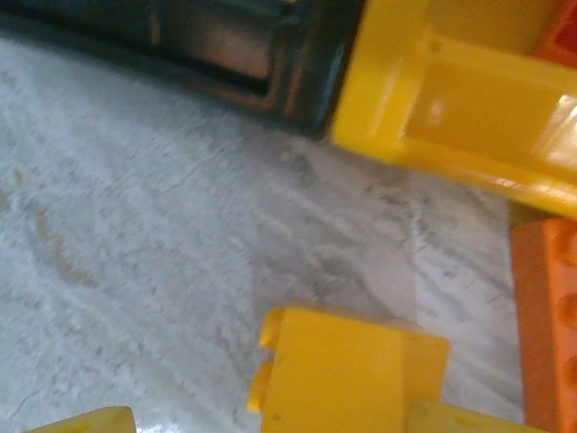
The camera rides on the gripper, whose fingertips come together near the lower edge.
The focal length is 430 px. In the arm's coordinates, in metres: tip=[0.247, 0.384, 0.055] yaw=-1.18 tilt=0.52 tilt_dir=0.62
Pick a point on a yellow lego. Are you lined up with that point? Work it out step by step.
Yellow lego: at (342, 383)
Spot straight below the gripper: (275, 416)
Offset right in the picture ~ 0.016 m
Offset up in the picture ~ 0.007 m
Picture right, in the arm's axes = (cos(yaw), sin(yaw)) = (cos(-1.18), sin(-1.18)) = (0.381, -0.925)
Picture up, in the arm's axes = (-sin(yaw), cos(yaw)) = (0.925, 0.381)
Move = offset right * picture right + offset up * picture up = 0.016 * (0.381, -0.925) + 0.007 * (0.925, 0.381) = (0.013, -0.012) m
New position = tip + move = (0.247, 0.384) + (0.013, -0.012) = (0.260, 0.372) m
Length of the move = sqrt(0.013**2 + (-0.012)**2) = 0.018 m
Lined up (within 0.02 m)? 0.018 < 0.02, so yes
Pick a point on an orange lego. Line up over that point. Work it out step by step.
Orange lego: at (563, 256)
Spot straight below the gripper: (275, 416)
Offset right in the picture ~ 0.071 m
Offset up in the picture ~ 0.036 m
Picture right, in the arm's axes = (cos(yaw), sin(yaw)) = (cos(-1.18), sin(-1.18)) = (0.381, -0.925)
Picture up, in the arm's axes = (-sin(yaw), cos(yaw)) = (0.925, 0.381)
Move = offset right * picture right + offset up * picture up = 0.071 * (0.381, -0.925) + 0.036 * (0.925, 0.381) = (0.060, -0.052) m
New position = tip + move = (0.247, 0.384) + (0.060, -0.052) = (0.307, 0.332) m
Length of the move = sqrt(0.060**2 + (-0.052)**2) = 0.079 m
Lined up before moving (within 0.02 m)? 0.079 >= 0.02, so no
